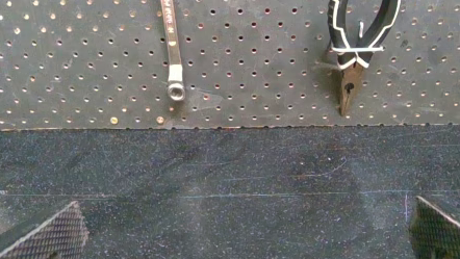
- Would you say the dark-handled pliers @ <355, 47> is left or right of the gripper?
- right
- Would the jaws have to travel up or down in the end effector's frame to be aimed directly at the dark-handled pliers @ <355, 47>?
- down
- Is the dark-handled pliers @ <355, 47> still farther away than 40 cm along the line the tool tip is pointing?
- no
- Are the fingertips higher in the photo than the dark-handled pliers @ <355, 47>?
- no
